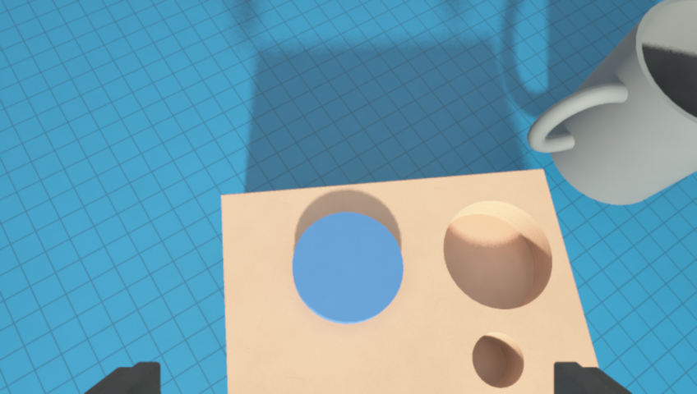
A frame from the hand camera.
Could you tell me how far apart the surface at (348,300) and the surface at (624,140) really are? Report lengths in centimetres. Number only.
17.6
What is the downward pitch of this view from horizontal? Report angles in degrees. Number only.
69
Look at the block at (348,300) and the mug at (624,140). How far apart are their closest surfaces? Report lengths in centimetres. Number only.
3.3
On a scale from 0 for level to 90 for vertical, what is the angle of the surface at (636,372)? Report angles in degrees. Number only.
0
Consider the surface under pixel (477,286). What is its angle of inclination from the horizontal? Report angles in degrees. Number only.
0
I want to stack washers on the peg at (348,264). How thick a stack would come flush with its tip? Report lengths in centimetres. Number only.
0.7
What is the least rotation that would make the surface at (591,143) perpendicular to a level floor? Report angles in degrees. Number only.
0
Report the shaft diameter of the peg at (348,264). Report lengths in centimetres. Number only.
4.7
